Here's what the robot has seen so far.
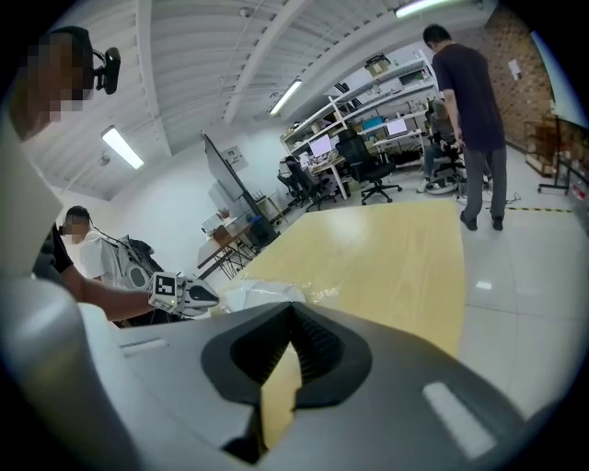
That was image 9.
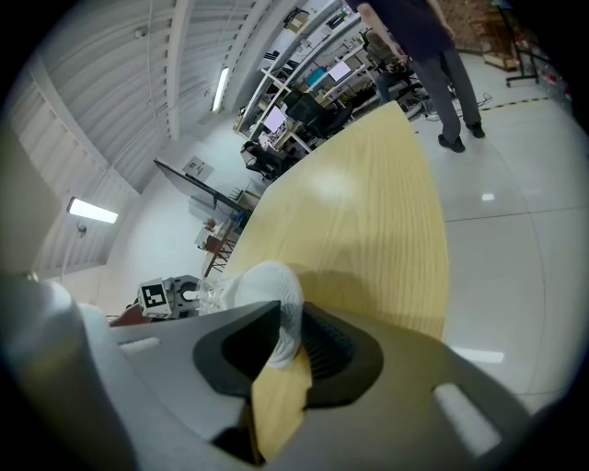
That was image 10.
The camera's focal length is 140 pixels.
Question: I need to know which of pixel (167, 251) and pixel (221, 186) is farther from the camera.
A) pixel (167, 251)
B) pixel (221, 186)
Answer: B

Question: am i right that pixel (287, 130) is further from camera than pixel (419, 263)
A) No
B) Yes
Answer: B

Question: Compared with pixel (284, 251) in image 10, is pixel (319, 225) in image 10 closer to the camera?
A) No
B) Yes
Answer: B

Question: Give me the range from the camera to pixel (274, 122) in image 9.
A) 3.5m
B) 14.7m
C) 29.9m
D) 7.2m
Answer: A

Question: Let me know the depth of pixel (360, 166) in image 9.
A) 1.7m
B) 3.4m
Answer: A

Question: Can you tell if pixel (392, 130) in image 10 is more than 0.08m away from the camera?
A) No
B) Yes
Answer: B

